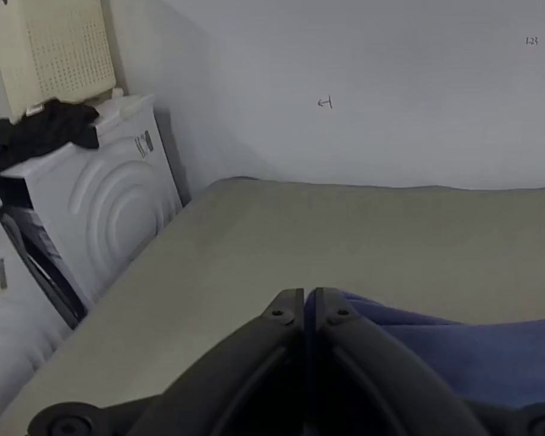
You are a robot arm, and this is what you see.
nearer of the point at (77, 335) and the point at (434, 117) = The point at (77, 335).
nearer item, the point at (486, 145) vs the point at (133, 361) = The point at (133, 361).
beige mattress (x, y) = (446, 244)
